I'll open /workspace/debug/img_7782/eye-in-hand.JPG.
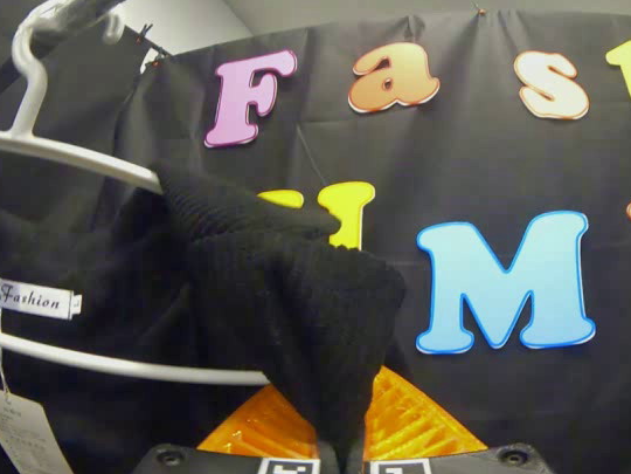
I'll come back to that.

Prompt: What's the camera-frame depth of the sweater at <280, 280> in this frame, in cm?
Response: 12.0 cm.

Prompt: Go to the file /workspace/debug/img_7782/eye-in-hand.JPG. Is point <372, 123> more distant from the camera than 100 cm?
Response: No.

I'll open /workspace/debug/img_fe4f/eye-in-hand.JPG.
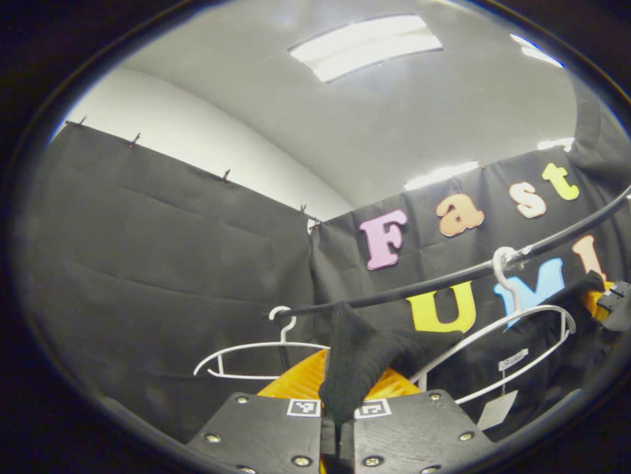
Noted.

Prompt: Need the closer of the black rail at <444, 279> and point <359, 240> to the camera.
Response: The black rail at <444, 279>.

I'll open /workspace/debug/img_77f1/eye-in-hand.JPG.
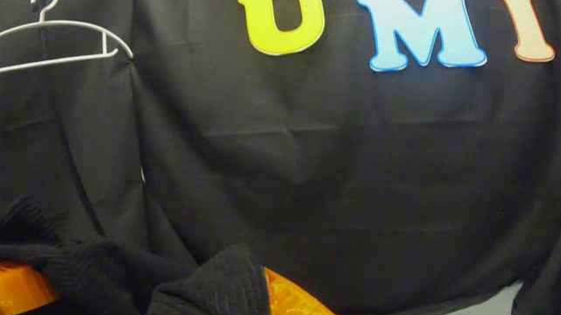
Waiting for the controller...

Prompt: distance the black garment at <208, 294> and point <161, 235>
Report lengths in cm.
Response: 104.5 cm.

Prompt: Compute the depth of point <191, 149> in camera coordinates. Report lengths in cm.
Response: 95.6 cm.

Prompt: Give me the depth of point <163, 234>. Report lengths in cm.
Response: 100.3 cm.

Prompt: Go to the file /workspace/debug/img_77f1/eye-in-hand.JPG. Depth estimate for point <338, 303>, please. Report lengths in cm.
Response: 91.5 cm.

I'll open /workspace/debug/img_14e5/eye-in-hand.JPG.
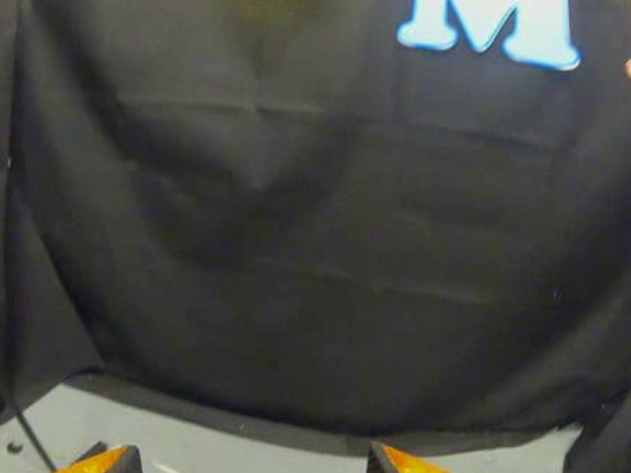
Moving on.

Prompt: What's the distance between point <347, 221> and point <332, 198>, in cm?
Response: 5.9 cm.

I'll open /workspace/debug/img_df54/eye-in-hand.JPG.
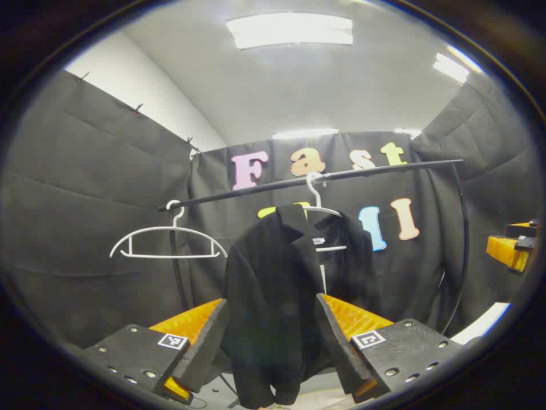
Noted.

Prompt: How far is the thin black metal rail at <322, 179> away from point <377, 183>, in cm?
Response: 78.1 cm.

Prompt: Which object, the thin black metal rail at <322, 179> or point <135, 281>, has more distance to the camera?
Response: Point <135, 281>.

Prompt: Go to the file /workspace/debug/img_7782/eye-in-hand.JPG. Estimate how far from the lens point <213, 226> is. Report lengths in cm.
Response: 13.1 cm.

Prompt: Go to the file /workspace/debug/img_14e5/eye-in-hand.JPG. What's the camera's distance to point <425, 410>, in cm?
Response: 103.7 cm.

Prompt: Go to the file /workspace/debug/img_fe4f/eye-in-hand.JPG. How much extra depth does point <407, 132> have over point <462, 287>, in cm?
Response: 123.4 cm.

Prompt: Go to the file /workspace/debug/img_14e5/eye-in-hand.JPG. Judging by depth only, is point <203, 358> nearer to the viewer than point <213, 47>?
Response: No.

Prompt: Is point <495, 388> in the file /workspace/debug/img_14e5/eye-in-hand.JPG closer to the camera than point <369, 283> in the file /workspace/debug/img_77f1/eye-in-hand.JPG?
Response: No.

